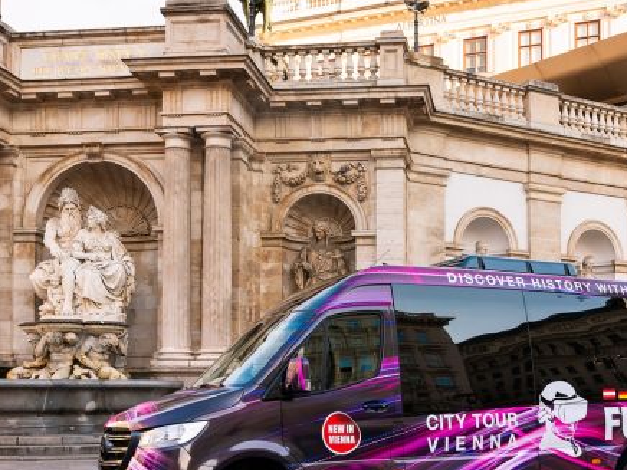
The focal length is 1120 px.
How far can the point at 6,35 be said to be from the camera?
24117mm

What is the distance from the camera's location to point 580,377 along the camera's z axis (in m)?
12.5

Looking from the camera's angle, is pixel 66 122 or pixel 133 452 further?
pixel 66 122

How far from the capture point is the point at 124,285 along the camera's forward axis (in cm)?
2277

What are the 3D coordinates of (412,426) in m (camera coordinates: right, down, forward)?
(0.98, 1.89, 11.20)

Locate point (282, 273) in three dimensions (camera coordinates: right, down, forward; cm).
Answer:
(-63, 81, 2397)

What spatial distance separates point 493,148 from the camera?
2539cm

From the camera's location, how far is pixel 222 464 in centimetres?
1028

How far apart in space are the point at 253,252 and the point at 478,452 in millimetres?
12566

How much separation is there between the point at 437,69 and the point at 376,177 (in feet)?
10.7

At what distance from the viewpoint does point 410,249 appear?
2398 cm

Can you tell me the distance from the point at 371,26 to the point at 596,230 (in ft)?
92.3

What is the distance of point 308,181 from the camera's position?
23.9 meters

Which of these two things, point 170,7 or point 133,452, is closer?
point 133,452

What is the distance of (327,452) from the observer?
10729 mm

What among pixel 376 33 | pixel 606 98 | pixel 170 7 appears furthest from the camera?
pixel 376 33

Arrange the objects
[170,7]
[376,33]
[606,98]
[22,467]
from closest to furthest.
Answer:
1. [22,467]
2. [170,7]
3. [606,98]
4. [376,33]

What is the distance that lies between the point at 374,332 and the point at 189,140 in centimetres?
1186

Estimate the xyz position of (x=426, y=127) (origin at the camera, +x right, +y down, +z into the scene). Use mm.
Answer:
(2476, -2370, 24432)

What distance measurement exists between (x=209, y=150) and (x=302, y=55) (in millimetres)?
3730

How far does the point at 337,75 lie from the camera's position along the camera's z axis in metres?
24.2

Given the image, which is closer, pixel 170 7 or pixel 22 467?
pixel 22 467

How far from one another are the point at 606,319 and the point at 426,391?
276 cm
